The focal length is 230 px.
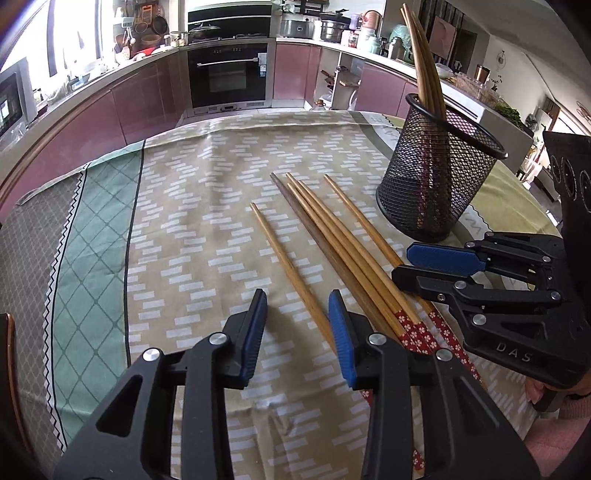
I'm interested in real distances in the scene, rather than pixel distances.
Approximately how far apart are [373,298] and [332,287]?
1.06 inches

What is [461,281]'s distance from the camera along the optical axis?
0.101 m

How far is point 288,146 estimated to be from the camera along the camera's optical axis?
0.235 m

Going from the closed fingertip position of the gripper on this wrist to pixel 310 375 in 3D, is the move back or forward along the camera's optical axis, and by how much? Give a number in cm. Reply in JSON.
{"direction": "back", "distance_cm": 2.6}

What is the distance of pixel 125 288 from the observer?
119 millimetres

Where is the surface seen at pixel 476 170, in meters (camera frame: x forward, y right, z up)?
(0.112, 0.120, 0.046)

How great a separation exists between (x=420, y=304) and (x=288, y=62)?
2375 mm

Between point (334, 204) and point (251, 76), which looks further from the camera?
point (251, 76)

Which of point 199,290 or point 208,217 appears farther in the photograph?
point 208,217

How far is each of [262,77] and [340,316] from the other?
237.8 centimetres

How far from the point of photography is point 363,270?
0.146 m

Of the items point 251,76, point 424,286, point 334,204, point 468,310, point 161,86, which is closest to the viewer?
point 468,310

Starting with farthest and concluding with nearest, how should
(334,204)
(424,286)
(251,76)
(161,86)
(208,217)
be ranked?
(251,76) > (161,86) > (334,204) > (208,217) > (424,286)

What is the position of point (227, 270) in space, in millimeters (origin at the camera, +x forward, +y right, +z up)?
(138, -44, -20)

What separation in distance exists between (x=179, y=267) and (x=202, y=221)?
0.134ft

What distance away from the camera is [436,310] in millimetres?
129

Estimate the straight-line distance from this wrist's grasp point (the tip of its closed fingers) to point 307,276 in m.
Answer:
0.018

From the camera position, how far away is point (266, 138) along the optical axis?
235 millimetres

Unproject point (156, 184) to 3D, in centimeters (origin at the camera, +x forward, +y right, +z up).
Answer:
(18.0, -13.2, 5.2)

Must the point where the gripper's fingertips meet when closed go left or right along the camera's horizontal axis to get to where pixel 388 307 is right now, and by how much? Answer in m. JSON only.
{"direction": "right", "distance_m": 0.057}

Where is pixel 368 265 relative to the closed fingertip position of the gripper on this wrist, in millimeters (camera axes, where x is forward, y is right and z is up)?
(17, 48, 17)

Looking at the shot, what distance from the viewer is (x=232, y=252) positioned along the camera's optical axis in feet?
0.481

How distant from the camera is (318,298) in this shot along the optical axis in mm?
133

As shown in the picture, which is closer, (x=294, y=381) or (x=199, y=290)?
(x=294, y=381)

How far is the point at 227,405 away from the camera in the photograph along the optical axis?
8.9 centimetres

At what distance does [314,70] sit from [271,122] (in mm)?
2086

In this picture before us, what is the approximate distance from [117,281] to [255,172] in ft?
0.493
